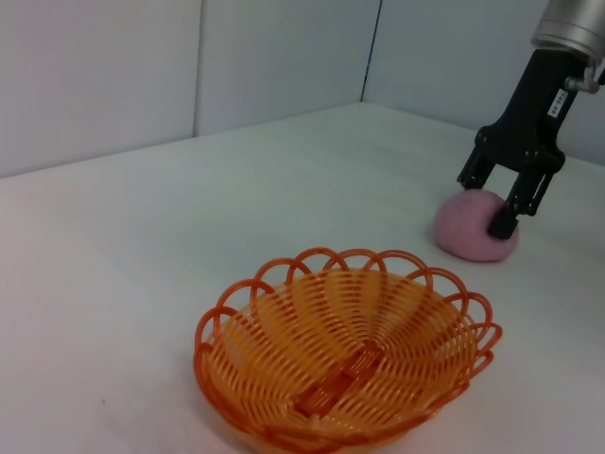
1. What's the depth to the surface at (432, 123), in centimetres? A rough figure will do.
Approximately 84 centimetres
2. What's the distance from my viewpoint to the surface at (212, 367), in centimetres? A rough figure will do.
Approximately 25 centimetres
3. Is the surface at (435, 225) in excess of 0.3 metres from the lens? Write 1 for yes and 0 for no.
1
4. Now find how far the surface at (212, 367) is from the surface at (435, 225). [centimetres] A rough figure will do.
Approximately 26 centimetres
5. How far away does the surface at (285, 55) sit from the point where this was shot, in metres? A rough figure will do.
Approximately 0.70 metres
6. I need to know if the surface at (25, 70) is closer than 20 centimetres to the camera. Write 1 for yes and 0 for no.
0
